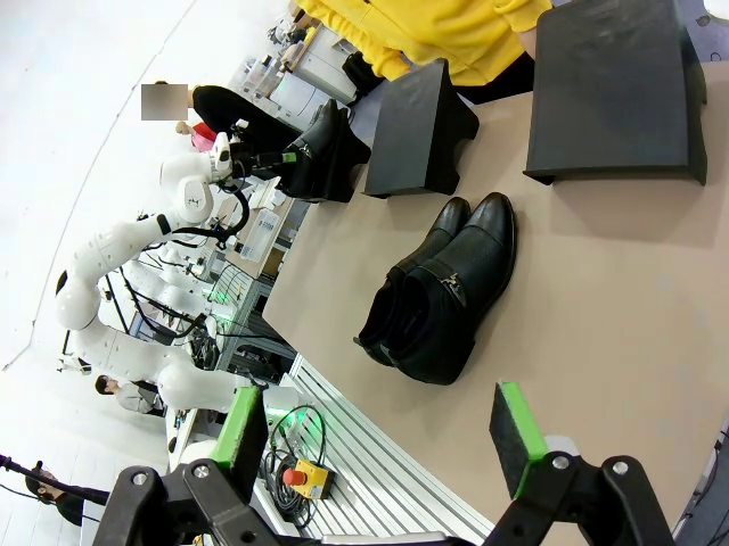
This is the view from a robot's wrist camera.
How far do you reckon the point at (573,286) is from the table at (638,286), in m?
Roughly 0.081m in a straight line.

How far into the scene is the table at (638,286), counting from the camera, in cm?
About 35.2cm.

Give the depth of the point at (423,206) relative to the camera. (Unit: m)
Looks like 0.739m.

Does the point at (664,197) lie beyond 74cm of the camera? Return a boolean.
False

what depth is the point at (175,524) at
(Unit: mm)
92mm from the camera.

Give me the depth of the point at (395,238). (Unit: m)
Approximately 0.774m.

